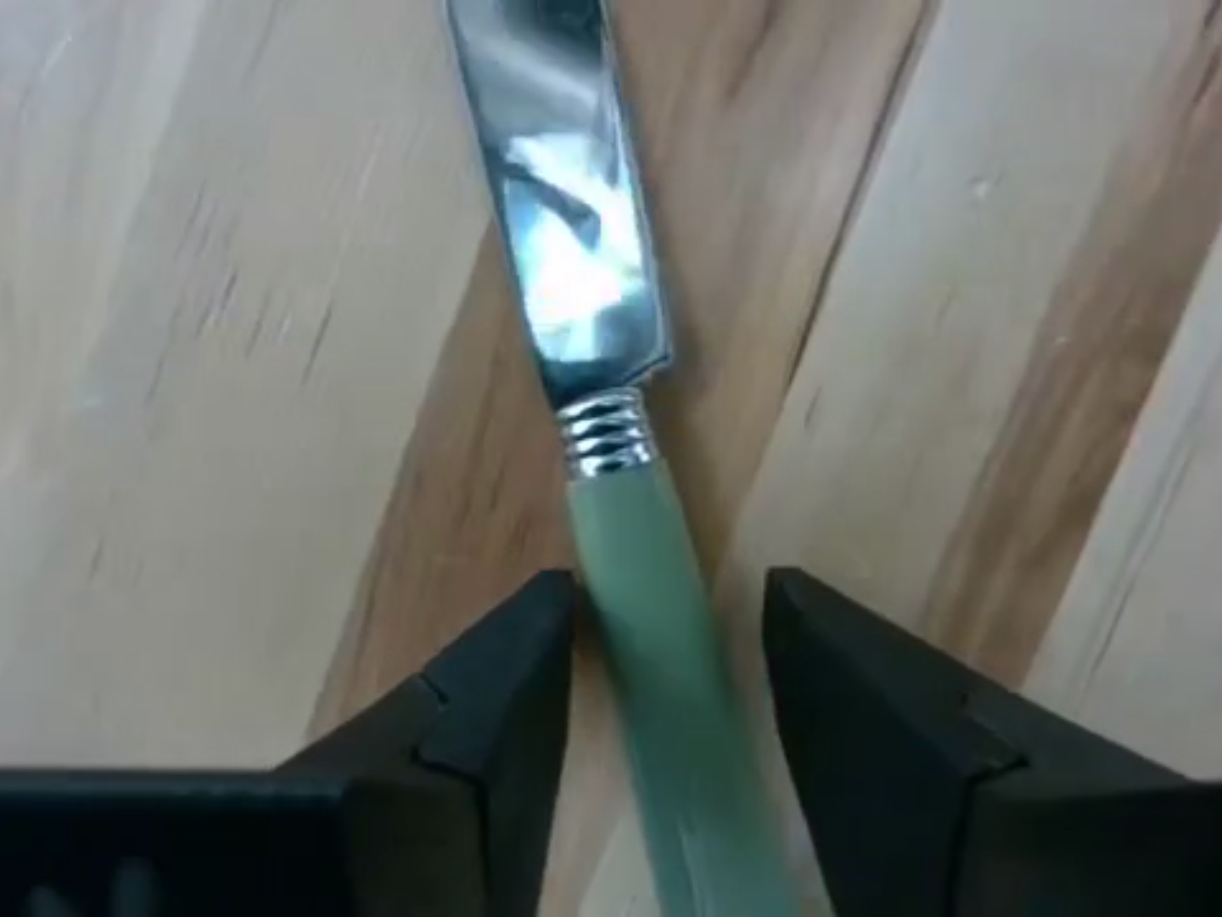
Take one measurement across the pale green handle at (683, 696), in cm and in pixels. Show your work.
Physical size ~ 1.2 cm
Opposite edges: (625, 710), (732, 685)
Size in the image = sqrt((732 - 625)**2 + (710 - 685)**2) = 110 px
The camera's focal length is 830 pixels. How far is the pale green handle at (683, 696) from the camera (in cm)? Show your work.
Depth = focal length * physical size / size in the image = 830 * 1.2 / 110 = 9.1 cm
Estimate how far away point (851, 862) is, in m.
0.080
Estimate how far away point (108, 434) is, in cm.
9.9
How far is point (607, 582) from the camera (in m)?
0.090
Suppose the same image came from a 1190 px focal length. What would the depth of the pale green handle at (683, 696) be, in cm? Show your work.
Depth = focal length * physical size / size in the image = 1190 * 1.2 / 110 = 13.0 cm
